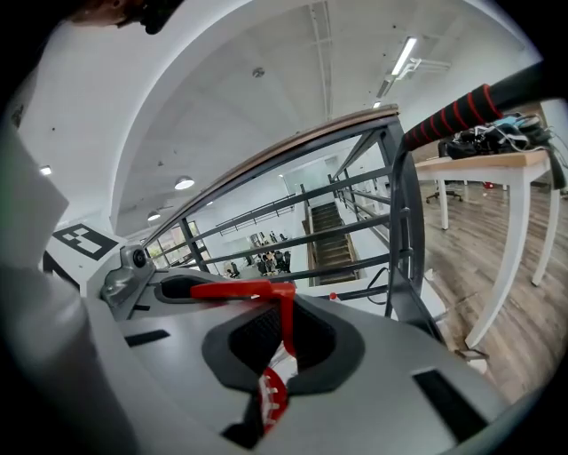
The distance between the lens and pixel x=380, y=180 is 102.0 centimetres.
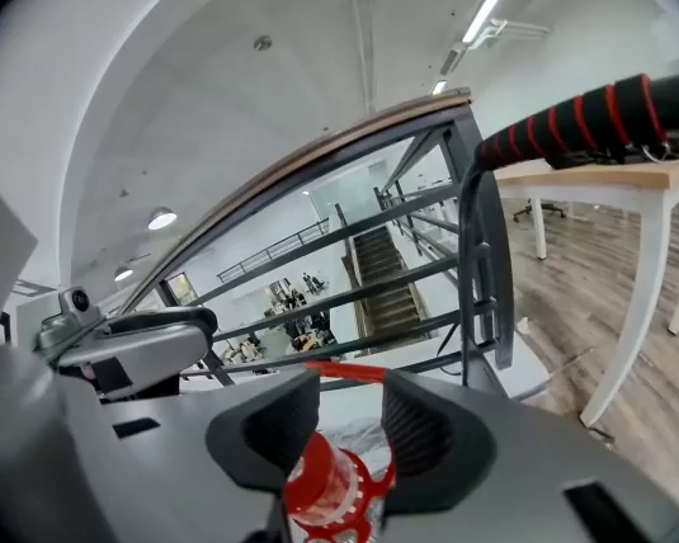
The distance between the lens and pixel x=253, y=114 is 341.6 centimetres.
